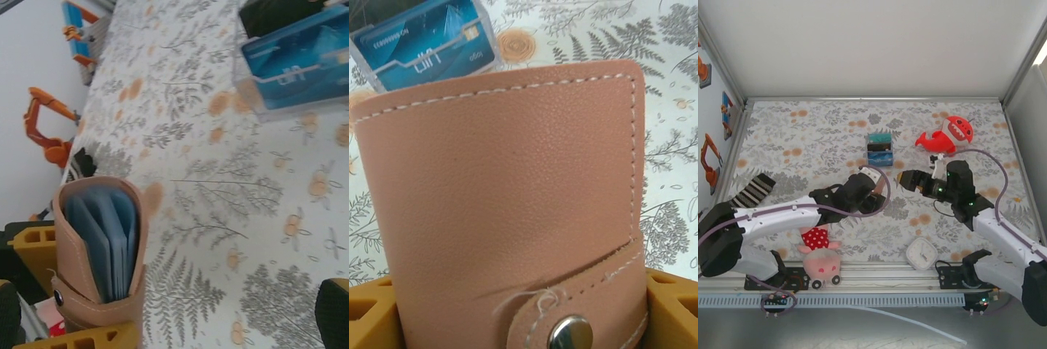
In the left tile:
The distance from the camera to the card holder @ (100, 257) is 155 mm.
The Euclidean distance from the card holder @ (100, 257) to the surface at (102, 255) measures 2 mm.
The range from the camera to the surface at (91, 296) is 160 mm.
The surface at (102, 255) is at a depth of 154 mm.
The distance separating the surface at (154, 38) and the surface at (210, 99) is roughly 228 mm.
